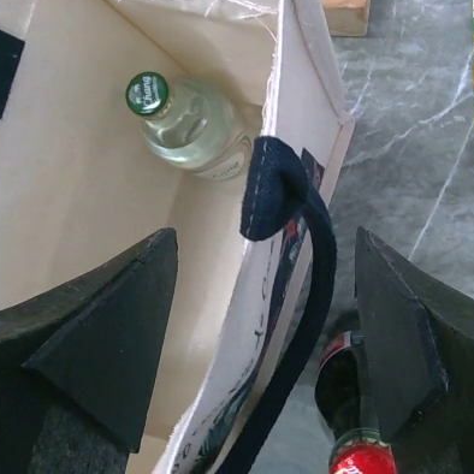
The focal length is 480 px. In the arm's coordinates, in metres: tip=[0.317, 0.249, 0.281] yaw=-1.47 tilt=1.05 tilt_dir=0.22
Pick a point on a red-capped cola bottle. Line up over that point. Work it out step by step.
Red-capped cola bottle: pixel (363, 457)
Going straight down, the gripper lands at: (339, 252)
Error right in the image: about 0.029 m
Error up in the image: about -0.072 m
Image right, in the arm's axes = (cos(yaw), sin(yaw)) = (cos(-1.47), sin(-1.47)) = (0.101, -0.995)
Image up, in the arm's axes = (-sin(yaw), cos(yaw)) = (0.995, 0.101)
Move = error right * image right + error up * image up = 0.029 * (0.101, -0.995) + (-0.072) * (0.995, 0.101) = (-0.069, -0.036) m
New position = tip + move = (0.317, 0.249) + (-0.069, -0.036) = (0.248, 0.213) m
Length of the move = sqrt((-0.069)^2 + (-0.036)^2) = 0.078 m
Already lined up (within 0.02 m)? 0.078 >= 0.02, so no
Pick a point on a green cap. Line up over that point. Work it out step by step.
Green cap: pixel (147, 93)
Going straight down, the gripper lands at: (339, 252)
Error right in the image: about -0.094 m
Error up in the image: about 0.089 m
Image right, in the arm's axes = (cos(yaw), sin(yaw)) = (cos(-1.47), sin(-1.47)) = (0.101, -0.995)
Image up, in the arm's axes = (-sin(yaw), cos(yaw)) = (0.995, 0.101)
Move = error right * image right + error up * image up = -0.094 * (0.101, -0.995) + 0.089 * (0.995, 0.101) = (0.079, 0.103) m
New position = tip + move = (0.317, 0.249) + (0.079, 0.103) = (0.396, 0.352) m
Length of the move = sqrt(0.079^2 + 0.103^2) = 0.130 m
Already lined up (within 0.02 m)? 0.130 >= 0.02, so no
